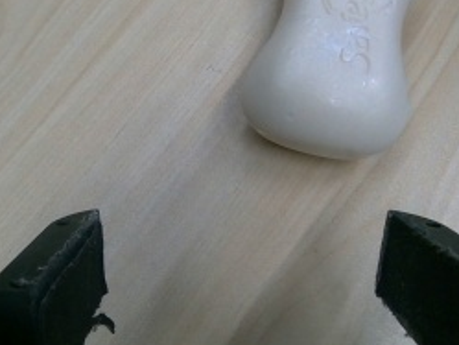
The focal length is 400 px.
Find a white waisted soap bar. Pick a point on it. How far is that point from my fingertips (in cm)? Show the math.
Where the fingertips would meet: at (240, 237), depth ≈ 11.4 cm
White waisted soap bar: at (325, 83), depth ≈ 11.5 cm
Forward = object depth − fingertip depth = 11.5 − 11.4 = 0.1 cm
Right of the fingertips ≈ 2.5 cm
Down from the fingertips ≈ -4.4 cm
Total distance = √(forward² + right² + down²) = √(0.1² + 2.5² + (-4.4)²) = 5.1 cm
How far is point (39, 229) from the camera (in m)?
0.141
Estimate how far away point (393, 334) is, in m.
0.126
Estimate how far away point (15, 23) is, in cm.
16.4
